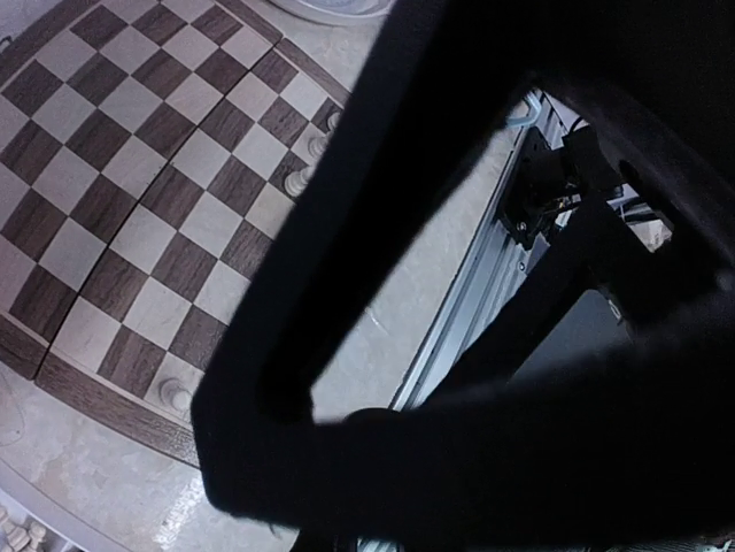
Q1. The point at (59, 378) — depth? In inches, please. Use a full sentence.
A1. From where the picture was taken, the point at (59, 378) is about 6.4 inches away.

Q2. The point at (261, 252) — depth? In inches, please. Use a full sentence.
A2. From where the picture was taken, the point at (261, 252) is about 9.7 inches away.

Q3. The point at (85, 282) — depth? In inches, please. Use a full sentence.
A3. From where the picture was taken, the point at (85, 282) is about 7.0 inches away.

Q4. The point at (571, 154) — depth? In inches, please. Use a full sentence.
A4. From where the picture was taken, the point at (571, 154) is about 17.1 inches away.

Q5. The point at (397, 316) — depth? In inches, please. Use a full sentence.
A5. From where the picture was taken, the point at (397, 316) is about 13.3 inches away.

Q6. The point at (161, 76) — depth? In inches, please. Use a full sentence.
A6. From where the picture was taken, the point at (161, 76) is about 8.4 inches away.

